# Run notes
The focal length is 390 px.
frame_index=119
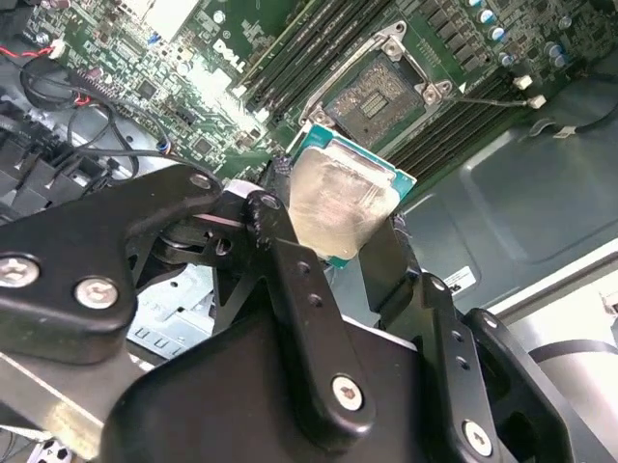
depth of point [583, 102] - 0.262 m
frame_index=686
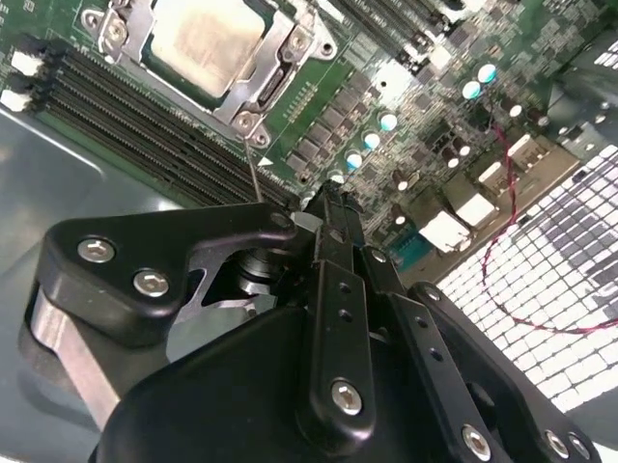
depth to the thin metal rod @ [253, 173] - 0.210 m
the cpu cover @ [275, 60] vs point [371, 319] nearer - Point [371, 319]
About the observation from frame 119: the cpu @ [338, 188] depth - 0.142 m
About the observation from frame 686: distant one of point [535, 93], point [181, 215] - Point [535, 93]
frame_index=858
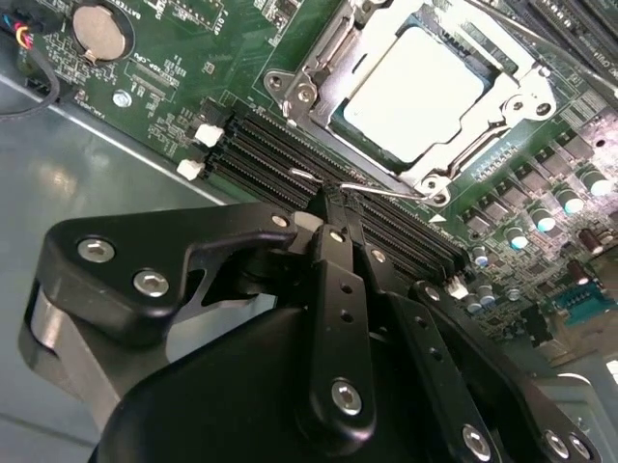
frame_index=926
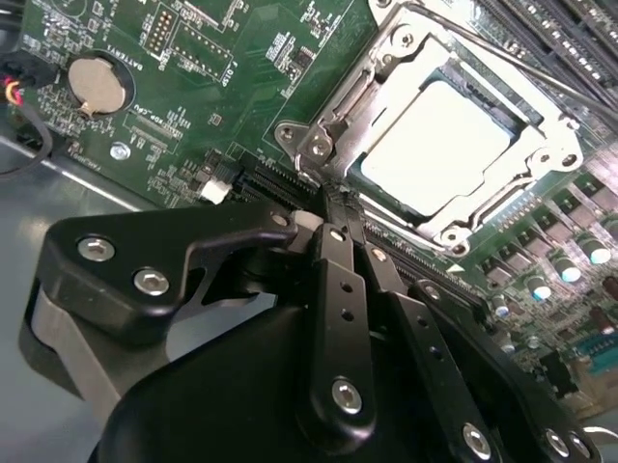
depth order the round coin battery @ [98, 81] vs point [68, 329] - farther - The round coin battery @ [98, 81]
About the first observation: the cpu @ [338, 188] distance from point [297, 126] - 0.177 m
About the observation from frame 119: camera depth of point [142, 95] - 0.292 m
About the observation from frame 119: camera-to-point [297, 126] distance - 0.305 m
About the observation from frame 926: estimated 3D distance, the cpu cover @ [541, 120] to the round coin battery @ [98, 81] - 0.160 m
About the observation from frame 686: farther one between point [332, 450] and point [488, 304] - Point [488, 304]
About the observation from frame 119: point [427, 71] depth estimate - 0.278 m
